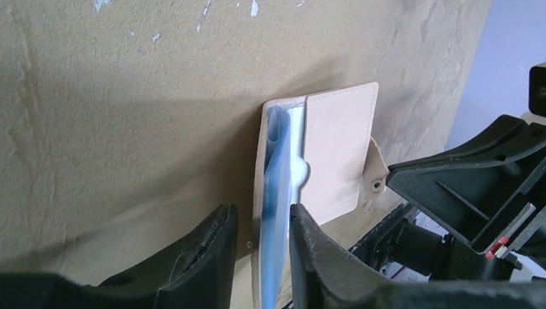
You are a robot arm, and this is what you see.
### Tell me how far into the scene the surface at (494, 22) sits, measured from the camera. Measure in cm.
Around 62.9 cm.

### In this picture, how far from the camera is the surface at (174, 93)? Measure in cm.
Around 14.2 cm.

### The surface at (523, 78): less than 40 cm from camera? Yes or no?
No.

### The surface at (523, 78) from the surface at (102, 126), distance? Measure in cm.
Around 71.5 cm.

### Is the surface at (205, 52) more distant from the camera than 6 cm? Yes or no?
Yes.

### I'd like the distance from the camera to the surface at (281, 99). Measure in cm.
Around 19.6 cm.

